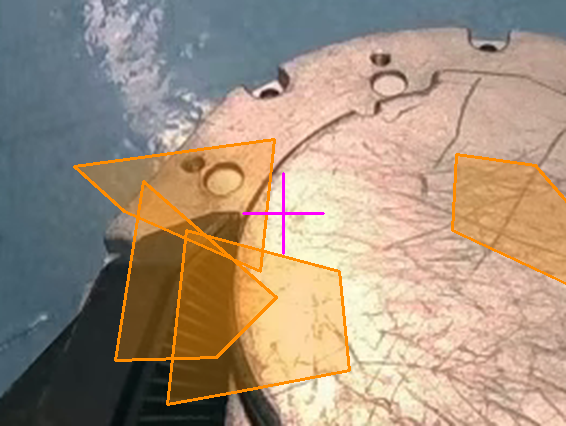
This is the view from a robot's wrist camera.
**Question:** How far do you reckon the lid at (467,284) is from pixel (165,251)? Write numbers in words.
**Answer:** Three centimetres

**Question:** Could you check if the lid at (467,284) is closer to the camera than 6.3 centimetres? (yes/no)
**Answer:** No

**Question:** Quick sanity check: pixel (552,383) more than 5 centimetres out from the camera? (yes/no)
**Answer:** Yes

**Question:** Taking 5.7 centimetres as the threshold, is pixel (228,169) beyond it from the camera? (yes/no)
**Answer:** Yes

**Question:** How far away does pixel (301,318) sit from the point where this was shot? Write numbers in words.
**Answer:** Nine centimetres

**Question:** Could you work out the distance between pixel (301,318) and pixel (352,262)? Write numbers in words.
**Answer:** One centimetre

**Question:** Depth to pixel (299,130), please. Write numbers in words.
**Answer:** Twelve centimetres

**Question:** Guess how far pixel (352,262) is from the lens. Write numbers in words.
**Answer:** Ten centimetres

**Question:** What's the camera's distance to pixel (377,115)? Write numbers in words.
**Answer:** Eleven centimetres

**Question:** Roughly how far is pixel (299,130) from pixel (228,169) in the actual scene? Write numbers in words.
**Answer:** One centimetre

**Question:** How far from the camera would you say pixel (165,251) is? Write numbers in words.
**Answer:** Nine centimetres

